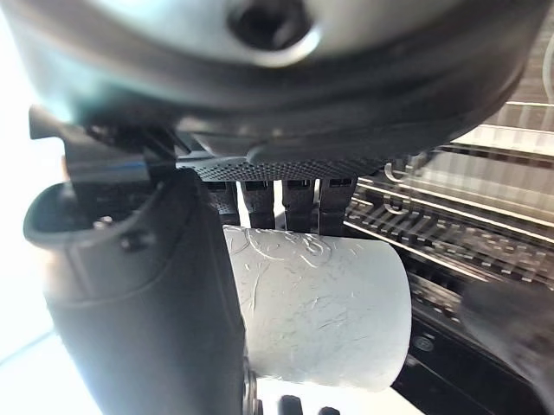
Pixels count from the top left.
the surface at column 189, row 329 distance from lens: 6.0 centimetres
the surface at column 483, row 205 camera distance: 42.8 centimetres
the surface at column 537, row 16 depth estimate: 4.2 centimetres
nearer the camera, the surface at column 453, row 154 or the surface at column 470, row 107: the surface at column 470, row 107
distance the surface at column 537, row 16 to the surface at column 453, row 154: 52.5 centimetres
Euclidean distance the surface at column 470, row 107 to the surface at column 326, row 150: 3.1 centimetres
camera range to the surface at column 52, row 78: 4.8 centimetres
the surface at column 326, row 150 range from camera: 6.5 centimetres
